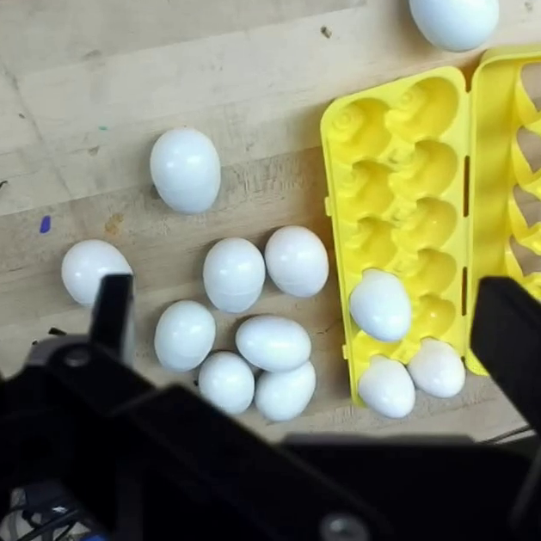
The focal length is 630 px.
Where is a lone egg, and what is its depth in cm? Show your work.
Pixel: (454, 6)
Opposite edges: (408, 6), (499, 6)
Size in the image = 499 − 408 = 91 px
Physical size ≈ 5.5 cm
Depth = focal length × physical size / size in the image = 630 × 5.5 / 91 = 38.1 cm
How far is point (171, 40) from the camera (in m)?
0.394
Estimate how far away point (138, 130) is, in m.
0.419
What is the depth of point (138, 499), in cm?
9.8
